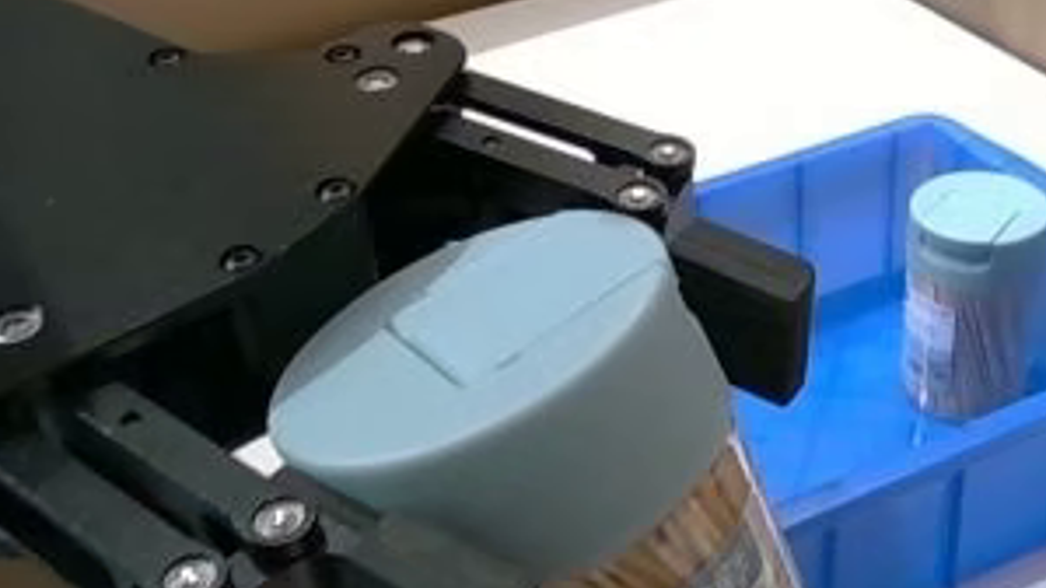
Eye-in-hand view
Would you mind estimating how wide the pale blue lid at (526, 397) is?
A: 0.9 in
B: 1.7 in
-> B
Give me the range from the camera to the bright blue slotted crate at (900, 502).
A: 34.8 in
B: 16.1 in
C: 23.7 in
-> B
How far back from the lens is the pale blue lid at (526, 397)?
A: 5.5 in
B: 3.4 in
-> A
